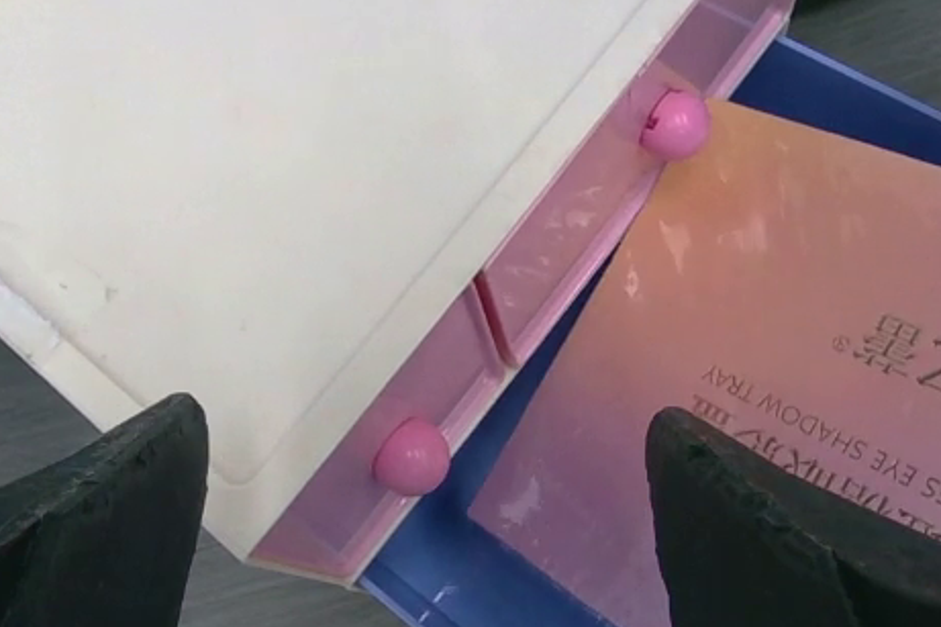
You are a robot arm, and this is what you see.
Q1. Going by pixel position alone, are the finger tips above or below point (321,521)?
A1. above

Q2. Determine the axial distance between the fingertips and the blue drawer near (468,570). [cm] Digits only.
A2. 5.7

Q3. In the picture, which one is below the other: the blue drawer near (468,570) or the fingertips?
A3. the blue drawer near (468,570)

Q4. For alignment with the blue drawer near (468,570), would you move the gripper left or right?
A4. right

